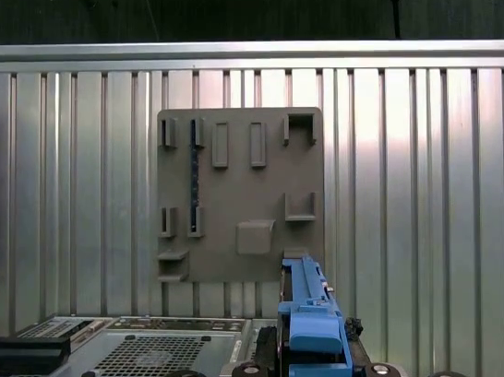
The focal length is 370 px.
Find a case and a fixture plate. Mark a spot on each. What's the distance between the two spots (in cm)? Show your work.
Case: pixel (111, 352), depth ~ 35.2 cm
Fixture plate: pixel (240, 176), depth ~ 45.0 cm
Offset in the image plane ~ 20.9 cm
Depth offset = 45.0 - 35.2 = 9.8 cm
Distance = sqrt(offset in the image plane**2 + depth offset**2) = sqrt(20.9**2 + 9.8**2) = 23.1 cm
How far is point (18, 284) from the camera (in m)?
0.46
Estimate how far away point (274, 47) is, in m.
0.47
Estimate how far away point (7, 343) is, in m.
0.33
